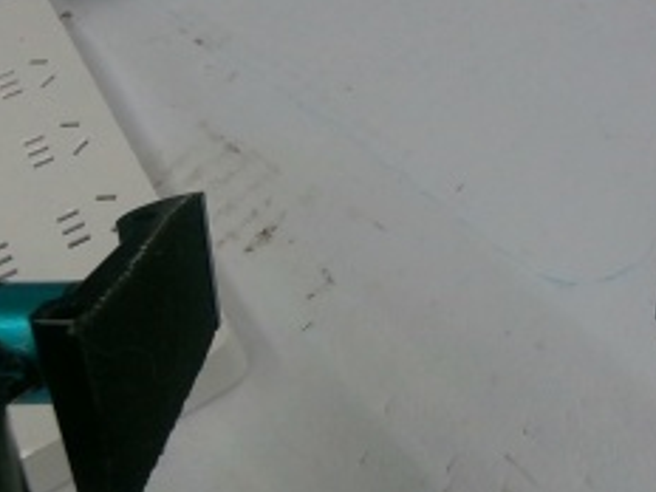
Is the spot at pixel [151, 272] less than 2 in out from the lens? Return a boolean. False
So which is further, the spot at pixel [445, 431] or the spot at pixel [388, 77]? The spot at pixel [388, 77]
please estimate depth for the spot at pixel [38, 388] 3.2 in
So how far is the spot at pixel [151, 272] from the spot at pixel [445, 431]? 5.6 in
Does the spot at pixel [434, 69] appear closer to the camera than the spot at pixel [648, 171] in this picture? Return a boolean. False
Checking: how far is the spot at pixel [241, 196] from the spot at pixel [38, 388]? 7.3 in
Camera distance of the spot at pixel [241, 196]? 10.3 in
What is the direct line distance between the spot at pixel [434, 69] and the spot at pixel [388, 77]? 0.9 in
